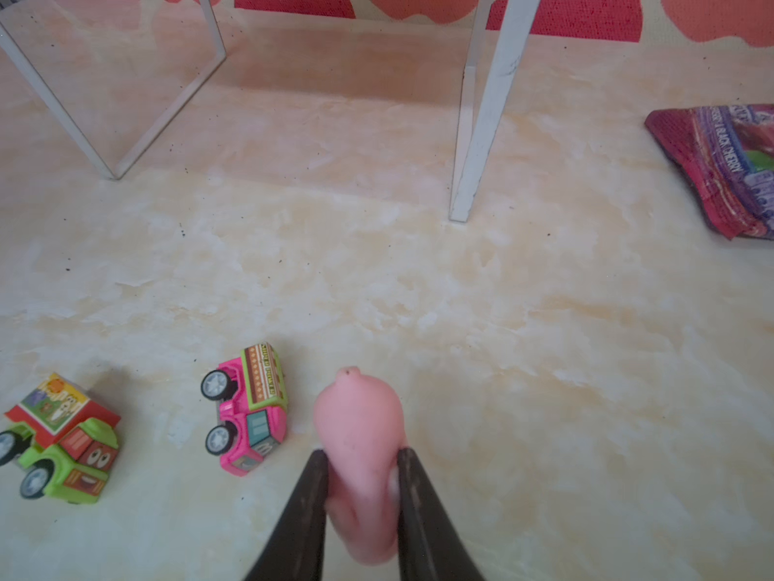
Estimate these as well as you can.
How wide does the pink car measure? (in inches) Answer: 1.2
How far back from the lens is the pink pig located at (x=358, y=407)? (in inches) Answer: 3.5
